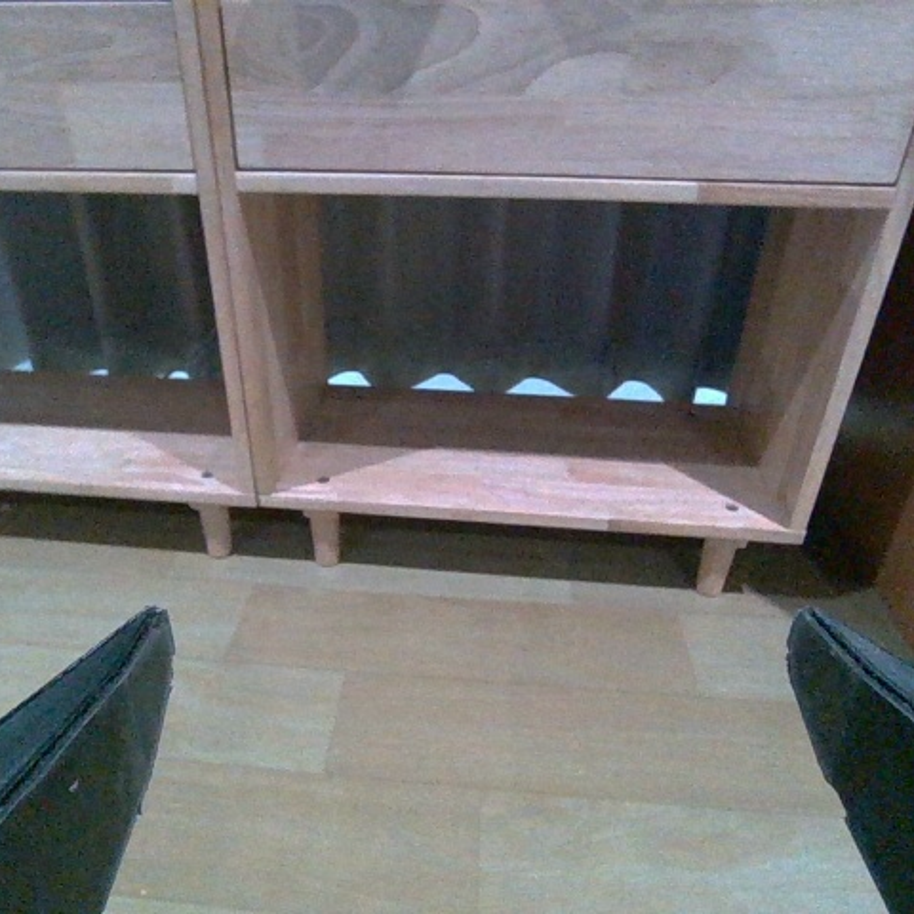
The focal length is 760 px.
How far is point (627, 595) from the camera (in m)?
0.867
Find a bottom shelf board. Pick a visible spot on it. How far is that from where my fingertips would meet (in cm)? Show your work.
Where the fingertips would meet: pixel (473, 636), depth ~ 10.0 cm
Bottom shelf board: pixel (623, 467), depth ~ 92.8 cm
Ahead = object depth - fingertip depth = 92.8 - 10.0 = 82.8 cm
Right of the fingertips ~ 24.9 cm
Down from the fingertips ~ -2.0 cm
Total distance = sqrt(ahead**2 + right**2 + down**2) = sqrt(82.8**2 + 24.9**2 + (-2.0)**2) = 86.5 cm
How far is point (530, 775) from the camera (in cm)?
68.4
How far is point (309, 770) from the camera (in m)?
0.688
